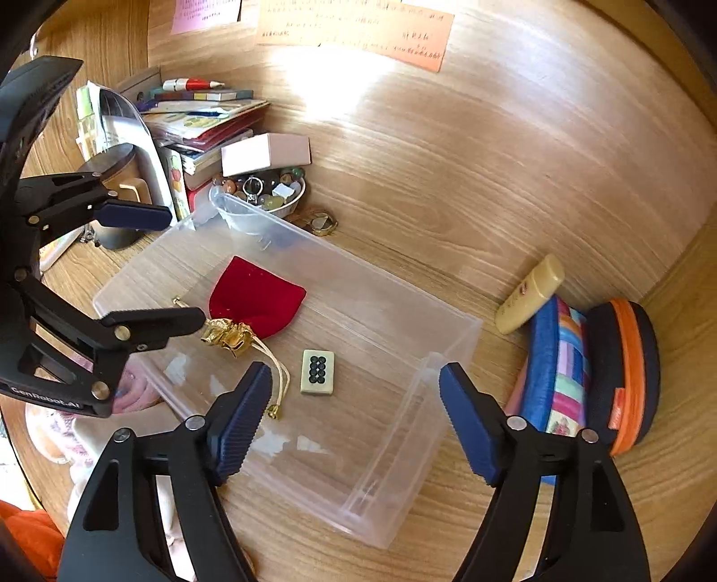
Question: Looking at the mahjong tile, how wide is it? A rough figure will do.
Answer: 1in

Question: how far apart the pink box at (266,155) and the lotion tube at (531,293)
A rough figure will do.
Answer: 11in

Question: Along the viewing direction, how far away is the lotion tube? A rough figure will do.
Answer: 9in

